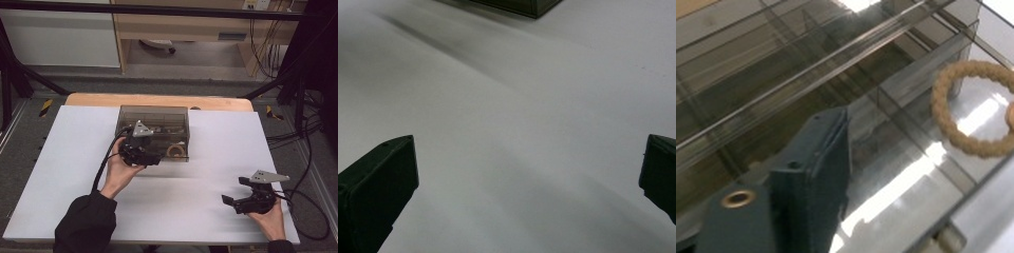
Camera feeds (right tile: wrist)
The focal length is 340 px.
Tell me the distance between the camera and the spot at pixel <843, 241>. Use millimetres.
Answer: Relative to the camera, the spot at pixel <843, 241> sits at a depth of 213 mm.
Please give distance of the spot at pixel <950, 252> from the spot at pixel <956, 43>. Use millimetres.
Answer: The straight-line distance between the spot at pixel <950, 252> and the spot at pixel <956, 43> is 114 mm.
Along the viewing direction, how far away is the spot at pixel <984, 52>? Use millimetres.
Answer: The estimated depth of the spot at pixel <984, 52> from the camera is 184 mm.
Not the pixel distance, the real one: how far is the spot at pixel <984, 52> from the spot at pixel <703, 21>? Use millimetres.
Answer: As the crow flies, the spot at pixel <984, 52> to the spot at pixel <703, 21> is 184 mm.
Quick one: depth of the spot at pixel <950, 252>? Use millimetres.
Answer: Relative to the camera, the spot at pixel <950, 252> sits at a depth of 123 mm.
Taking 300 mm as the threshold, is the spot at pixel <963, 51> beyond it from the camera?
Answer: no
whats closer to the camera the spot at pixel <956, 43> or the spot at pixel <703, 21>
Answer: Between the spot at pixel <956, 43> and the spot at pixel <703, 21>, the one more in the foreground is the spot at pixel <956, 43>.
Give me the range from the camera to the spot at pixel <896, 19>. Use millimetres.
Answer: The distance between the lens and the spot at pixel <896, 19> is 158 mm.
